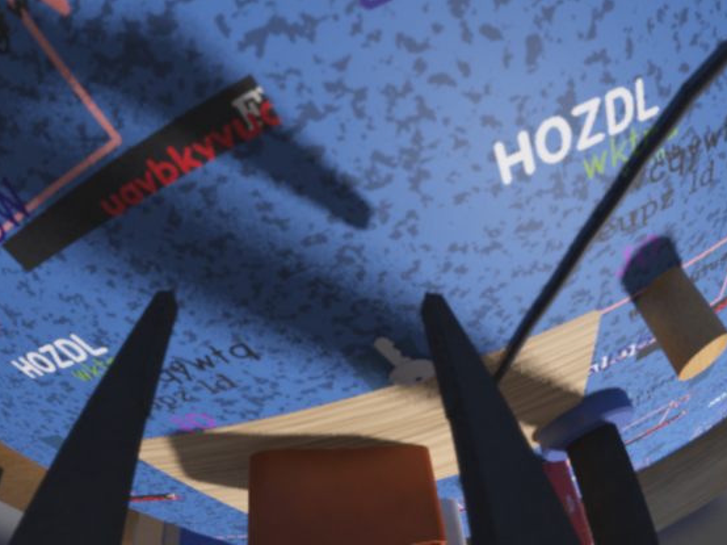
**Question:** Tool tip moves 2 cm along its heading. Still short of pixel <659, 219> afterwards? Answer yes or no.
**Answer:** Yes.

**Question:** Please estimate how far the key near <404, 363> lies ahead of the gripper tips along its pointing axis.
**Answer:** ~2.6 cm.

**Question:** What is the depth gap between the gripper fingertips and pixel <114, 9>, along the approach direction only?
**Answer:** ~2.2 cm.

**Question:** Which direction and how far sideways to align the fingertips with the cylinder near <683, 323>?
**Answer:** 20.1 cm right.

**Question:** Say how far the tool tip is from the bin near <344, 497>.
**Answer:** ~18.6 cm.

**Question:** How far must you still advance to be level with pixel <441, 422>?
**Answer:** ~3.4 cm.

